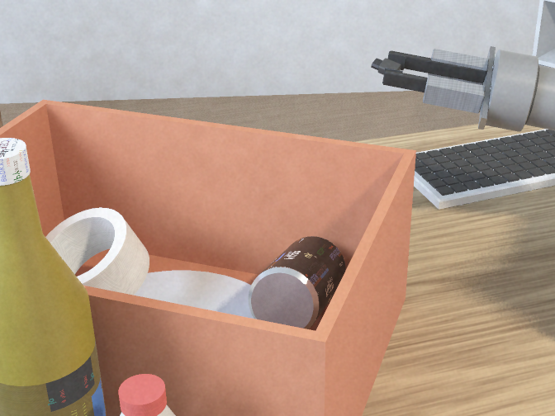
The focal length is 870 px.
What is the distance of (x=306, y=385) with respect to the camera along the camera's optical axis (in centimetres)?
59.1

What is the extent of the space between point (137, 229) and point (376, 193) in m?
0.279

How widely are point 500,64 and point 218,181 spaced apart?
0.309 m

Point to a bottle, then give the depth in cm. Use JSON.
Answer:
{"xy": [29, 303], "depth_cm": 54.7}

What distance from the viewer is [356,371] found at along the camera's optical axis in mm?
690

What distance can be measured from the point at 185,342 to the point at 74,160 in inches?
15.53

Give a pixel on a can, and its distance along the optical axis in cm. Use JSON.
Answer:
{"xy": [297, 283], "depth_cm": 76.8}

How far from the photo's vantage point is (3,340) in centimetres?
54.9

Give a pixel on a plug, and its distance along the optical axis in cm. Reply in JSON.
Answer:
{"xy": [385, 64], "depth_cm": 91.0}

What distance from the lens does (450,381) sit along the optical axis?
783mm

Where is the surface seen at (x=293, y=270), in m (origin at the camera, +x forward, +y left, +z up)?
(0.770, -0.014, -0.055)

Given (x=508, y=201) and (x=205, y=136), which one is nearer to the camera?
(x=205, y=136)

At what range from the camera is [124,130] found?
2.959ft

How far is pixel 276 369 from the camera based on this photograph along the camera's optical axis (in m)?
0.593

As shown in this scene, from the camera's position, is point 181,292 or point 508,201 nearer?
point 181,292

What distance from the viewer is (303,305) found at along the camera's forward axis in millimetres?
771

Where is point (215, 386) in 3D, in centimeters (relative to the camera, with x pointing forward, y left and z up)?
(62.0, 4.4, -12.7)

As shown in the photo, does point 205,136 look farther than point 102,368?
Yes

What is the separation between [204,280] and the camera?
90.1 cm

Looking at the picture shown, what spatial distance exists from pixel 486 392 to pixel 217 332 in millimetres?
299

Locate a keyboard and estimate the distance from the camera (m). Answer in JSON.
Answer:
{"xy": [514, 166], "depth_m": 1.115}
